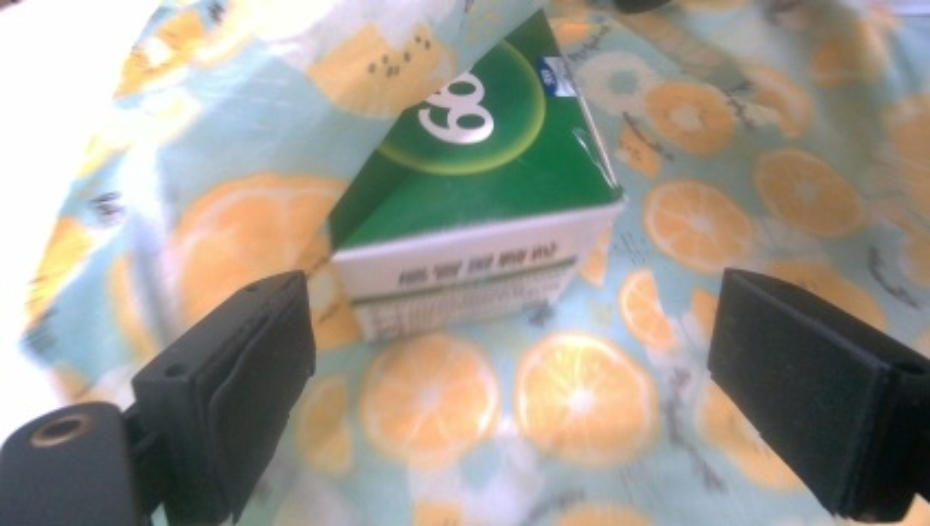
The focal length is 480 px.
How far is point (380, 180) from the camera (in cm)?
11.9
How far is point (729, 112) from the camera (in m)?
0.24
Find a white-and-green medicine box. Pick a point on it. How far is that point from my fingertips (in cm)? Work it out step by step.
Where the fingertips would meet: at (505, 294), depth: about 11.4 cm
White-and-green medicine box: at (483, 200), depth: about 11.9 cm
Forward = object depth - fingertip depth = 11.9 - 11.4 = 0.5 cm
Right of the fingertips: about -0.5 cm
Down from the fingertips: about -2.3 cm
Total distance = sqrt(forward^2 + right^2 + down^2) = sqrt(0.5^2 + (-0.5)^2 + (-2.3)^2) = 2.4 cm
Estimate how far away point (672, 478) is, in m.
0.16
